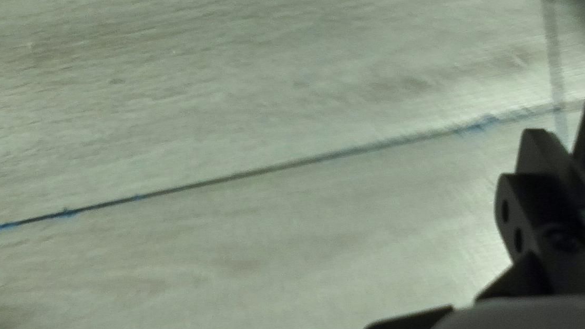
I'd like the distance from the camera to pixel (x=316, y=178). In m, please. 0.289
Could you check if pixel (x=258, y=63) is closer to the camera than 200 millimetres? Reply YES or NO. NO
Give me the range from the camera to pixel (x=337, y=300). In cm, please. 31.2
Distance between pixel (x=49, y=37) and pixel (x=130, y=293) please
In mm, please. 134
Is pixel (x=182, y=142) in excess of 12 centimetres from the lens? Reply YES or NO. YES
